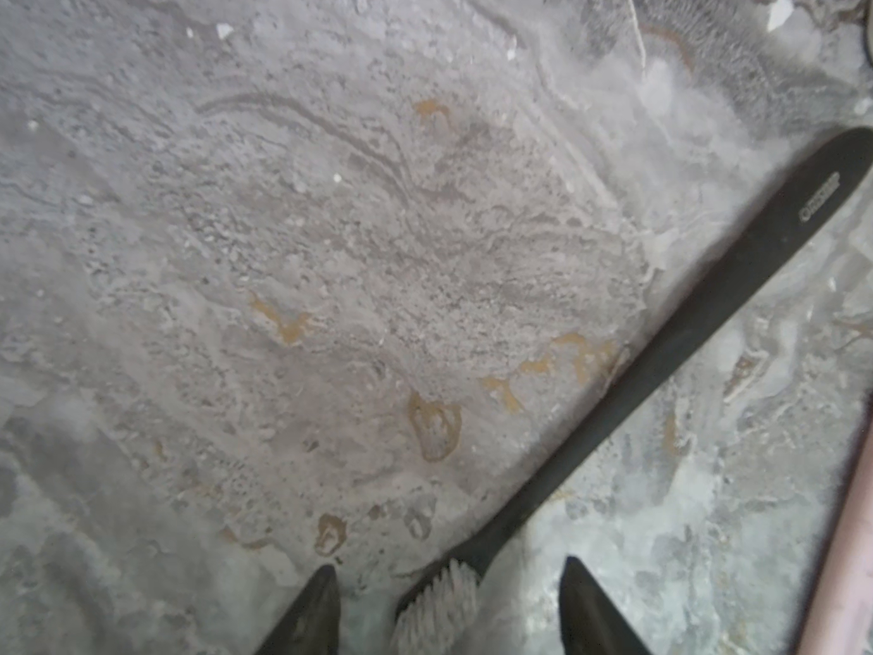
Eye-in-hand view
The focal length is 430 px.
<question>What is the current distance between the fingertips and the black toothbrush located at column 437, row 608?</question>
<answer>I'd put it at 0.7 cm.</answer>
